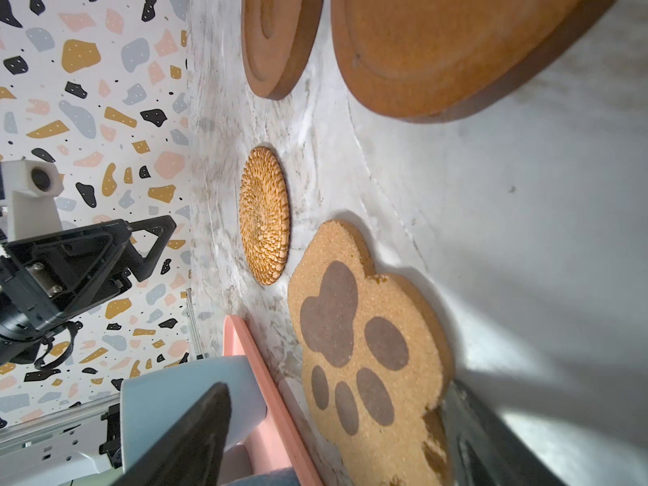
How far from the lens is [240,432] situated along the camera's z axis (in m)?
0.241

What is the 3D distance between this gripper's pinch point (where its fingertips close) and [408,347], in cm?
3.0

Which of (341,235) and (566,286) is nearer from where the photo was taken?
(566,286)

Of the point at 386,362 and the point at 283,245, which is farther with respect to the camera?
the point at 283,245

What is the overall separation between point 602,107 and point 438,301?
0.065 m

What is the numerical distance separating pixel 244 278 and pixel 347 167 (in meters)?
0.202

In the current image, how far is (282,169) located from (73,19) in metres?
0.551

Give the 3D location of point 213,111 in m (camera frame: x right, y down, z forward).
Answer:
(-0.142, -0.160, 0.361)

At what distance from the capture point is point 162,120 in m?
0.579

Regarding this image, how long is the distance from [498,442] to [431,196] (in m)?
0.069

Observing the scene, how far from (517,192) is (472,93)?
28mm

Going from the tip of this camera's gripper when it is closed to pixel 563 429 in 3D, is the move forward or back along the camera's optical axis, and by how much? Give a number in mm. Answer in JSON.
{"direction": "back", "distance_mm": 28}

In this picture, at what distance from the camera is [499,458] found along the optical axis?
2.49 inches

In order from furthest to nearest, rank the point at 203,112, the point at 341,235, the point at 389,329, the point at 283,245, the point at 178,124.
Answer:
the point at 178,124 → the point at 203,112 → the point at 283,245 → the point at 341,235 → the point at 389,329

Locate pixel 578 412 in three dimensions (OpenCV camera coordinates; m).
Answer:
(0.063, 0.039, 0.065)

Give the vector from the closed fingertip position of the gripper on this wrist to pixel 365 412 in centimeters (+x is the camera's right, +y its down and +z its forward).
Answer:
(1.4, 2.4, 3.2)

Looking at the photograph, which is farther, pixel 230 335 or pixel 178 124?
pixel 178 124

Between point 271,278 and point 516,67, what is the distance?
7.48 inches

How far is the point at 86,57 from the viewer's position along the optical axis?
493 millimetres

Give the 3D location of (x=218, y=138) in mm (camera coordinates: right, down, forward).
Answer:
(-130, -122, 346)

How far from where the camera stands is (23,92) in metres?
0.476

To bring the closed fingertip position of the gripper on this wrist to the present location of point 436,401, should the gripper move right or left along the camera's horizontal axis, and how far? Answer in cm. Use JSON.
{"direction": "right", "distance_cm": 3.3}

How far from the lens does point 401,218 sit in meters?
0.109

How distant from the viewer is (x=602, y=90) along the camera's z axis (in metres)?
0.057

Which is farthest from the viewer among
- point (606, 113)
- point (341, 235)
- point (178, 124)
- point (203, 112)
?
point (178, 124)

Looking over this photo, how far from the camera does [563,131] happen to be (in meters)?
0.063

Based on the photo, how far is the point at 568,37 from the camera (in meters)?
0.058
